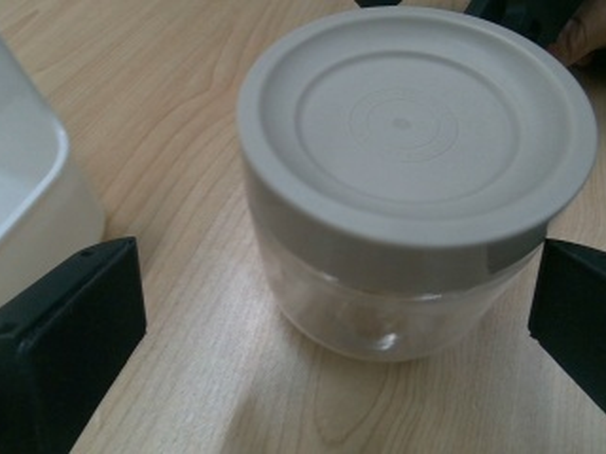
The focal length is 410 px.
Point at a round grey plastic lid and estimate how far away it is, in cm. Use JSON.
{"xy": [417, 118], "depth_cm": 10.1}
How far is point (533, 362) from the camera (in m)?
0.14
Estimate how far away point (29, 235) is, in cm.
12.9
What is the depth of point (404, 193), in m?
0.09
